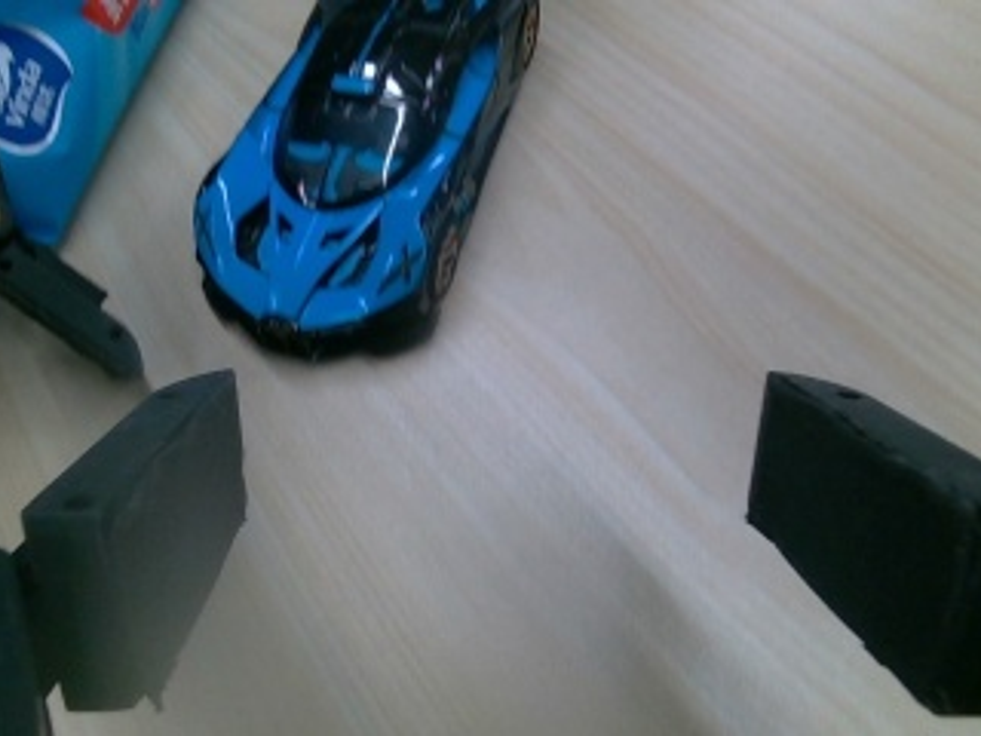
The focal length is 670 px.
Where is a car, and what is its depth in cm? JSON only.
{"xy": [335, 200], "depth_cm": 16.7}
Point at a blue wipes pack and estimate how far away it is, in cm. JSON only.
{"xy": [44, 56], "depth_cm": 18.8}
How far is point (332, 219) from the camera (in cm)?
16.6
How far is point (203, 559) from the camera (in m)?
0.083
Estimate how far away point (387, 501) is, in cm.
15.4
